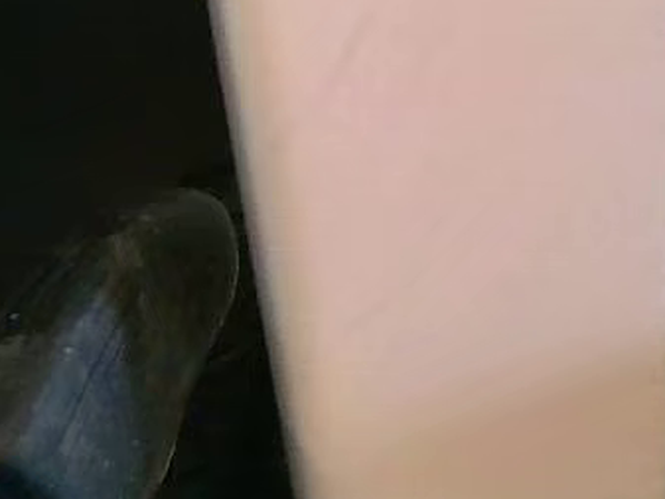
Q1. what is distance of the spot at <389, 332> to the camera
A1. Looks like 74 mm.

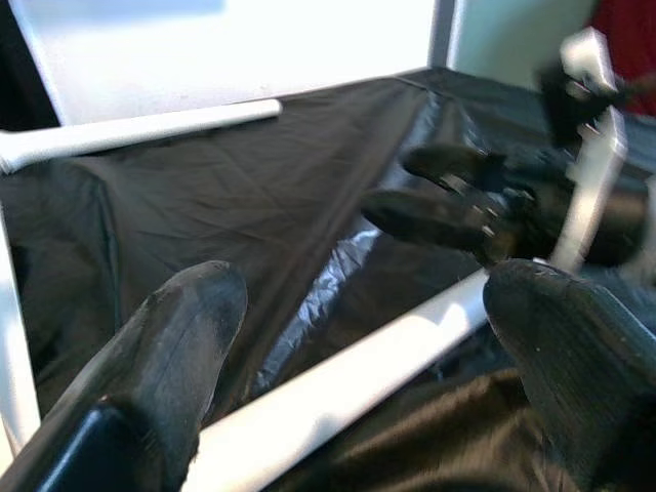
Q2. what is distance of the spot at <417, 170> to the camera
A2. Looks like 252 mm.

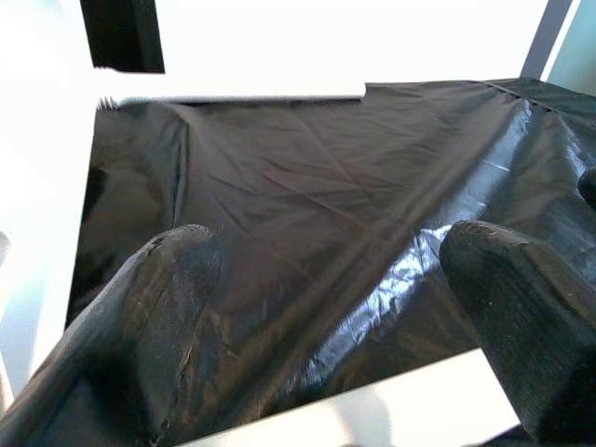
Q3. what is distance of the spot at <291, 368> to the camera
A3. Looks like 194 mm.

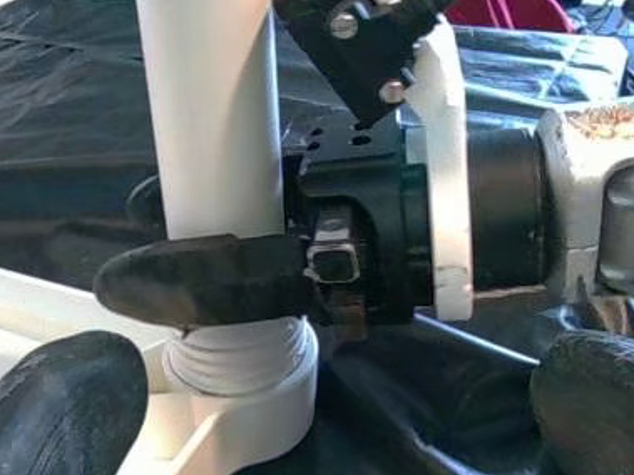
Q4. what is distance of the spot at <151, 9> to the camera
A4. Looks like 174 mm.

